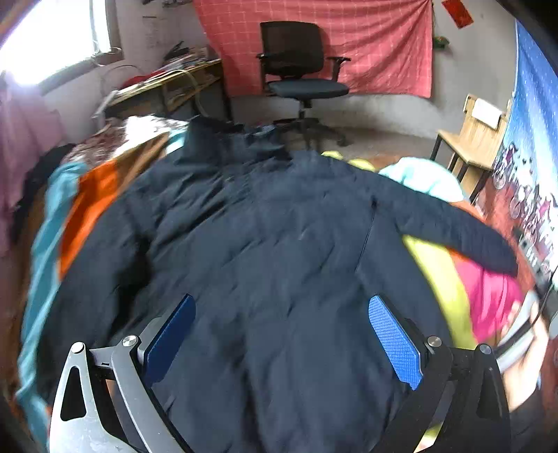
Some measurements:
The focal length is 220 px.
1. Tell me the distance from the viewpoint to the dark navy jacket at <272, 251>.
33.9 cm
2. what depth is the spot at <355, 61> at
119.6 cm
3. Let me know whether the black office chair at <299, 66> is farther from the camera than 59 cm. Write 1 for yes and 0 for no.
1
